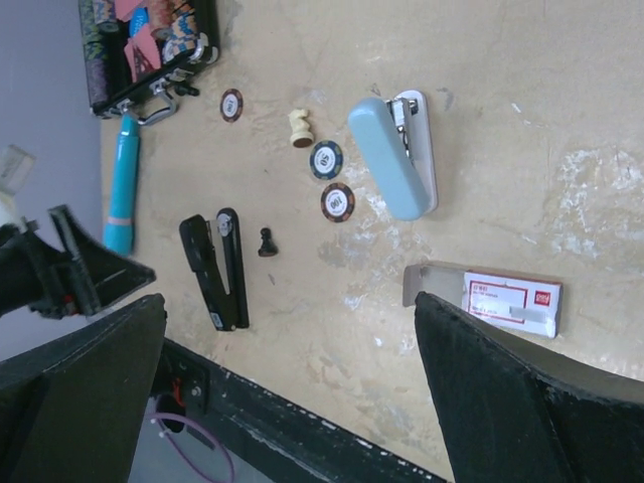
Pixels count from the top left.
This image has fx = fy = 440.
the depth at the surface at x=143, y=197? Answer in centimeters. about 67.6 centimeters
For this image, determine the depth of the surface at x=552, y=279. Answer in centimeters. about 33.2 centimeters
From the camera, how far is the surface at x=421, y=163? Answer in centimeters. about 38.0 centimeters
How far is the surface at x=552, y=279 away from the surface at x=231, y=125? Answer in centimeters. about 38.4 centimeters
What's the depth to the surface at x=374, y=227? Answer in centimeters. about 42.1 centimeters
